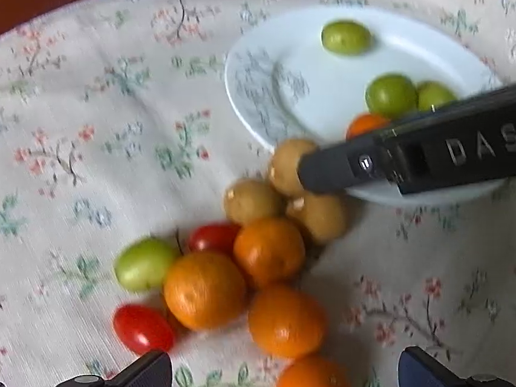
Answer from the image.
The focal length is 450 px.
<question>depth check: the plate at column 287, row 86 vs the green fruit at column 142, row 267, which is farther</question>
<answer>The plate</answer>
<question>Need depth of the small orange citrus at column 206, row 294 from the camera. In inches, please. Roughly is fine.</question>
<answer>7 inches</answer>
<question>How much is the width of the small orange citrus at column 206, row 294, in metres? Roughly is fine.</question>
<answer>0.03 metres</answer>
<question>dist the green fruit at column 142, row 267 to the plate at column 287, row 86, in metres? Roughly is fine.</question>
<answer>0.16 metres</answer>
